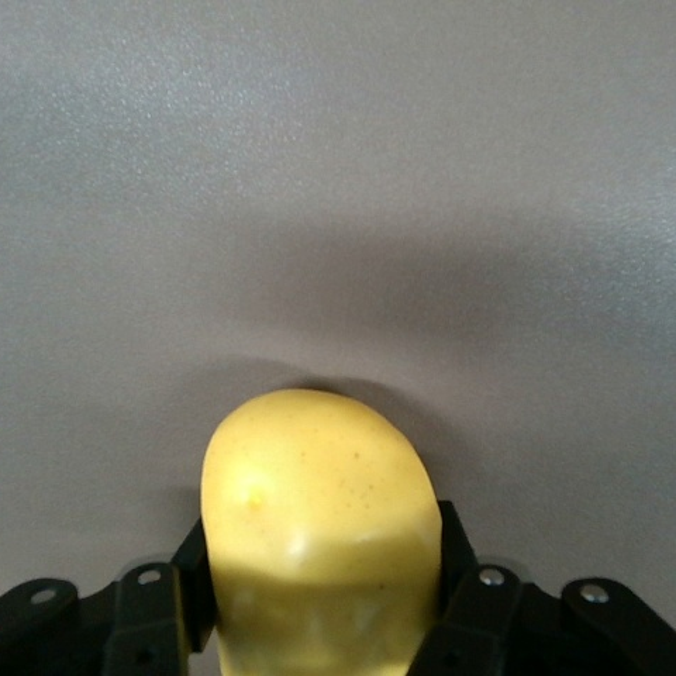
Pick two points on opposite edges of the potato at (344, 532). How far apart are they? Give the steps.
True size ~ 5.3 cm
Edges: (206, 532), (440, 532)
Apparent size = 440 - 206 = 234 px
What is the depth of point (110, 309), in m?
0.142
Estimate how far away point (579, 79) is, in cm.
12.7
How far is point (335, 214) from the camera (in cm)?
13.6
